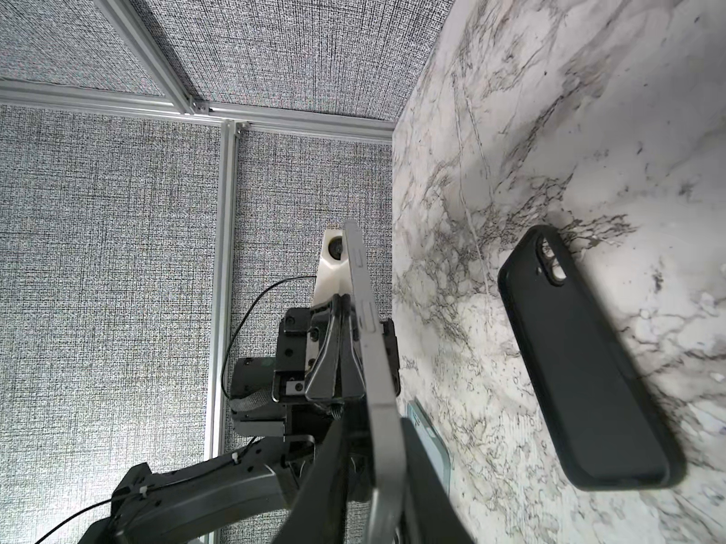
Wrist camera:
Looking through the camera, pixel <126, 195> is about 692 mm away.
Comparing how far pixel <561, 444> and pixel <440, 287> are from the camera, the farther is pixel <440, 287>.
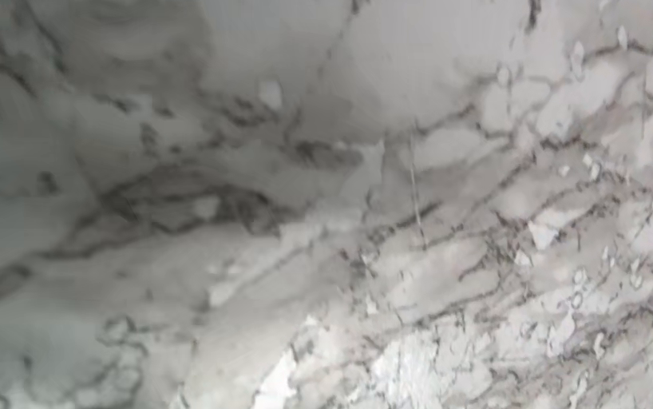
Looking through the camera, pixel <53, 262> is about 101 mm away.
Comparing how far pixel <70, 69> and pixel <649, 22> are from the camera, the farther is pixel <649, 22>.
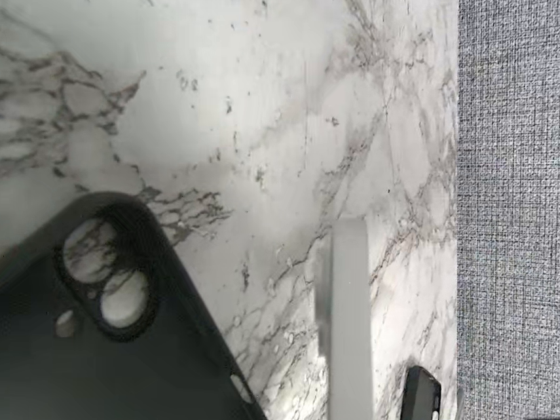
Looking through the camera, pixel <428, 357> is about 490 mm away.
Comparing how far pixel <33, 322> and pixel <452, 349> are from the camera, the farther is pixel <452, 349>.
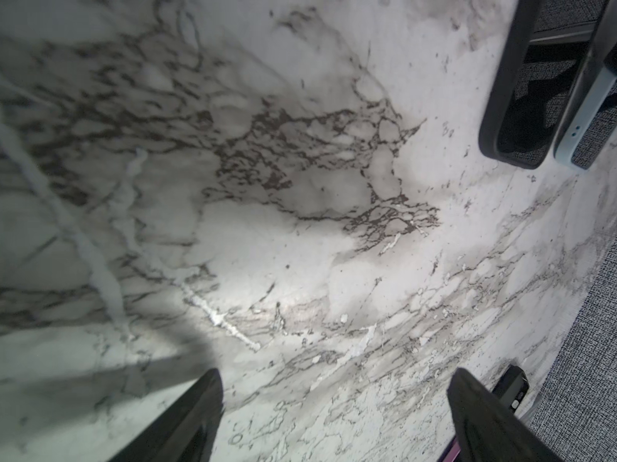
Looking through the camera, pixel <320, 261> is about 112 mm away.
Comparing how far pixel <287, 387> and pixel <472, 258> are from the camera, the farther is pixel <472, 258>.
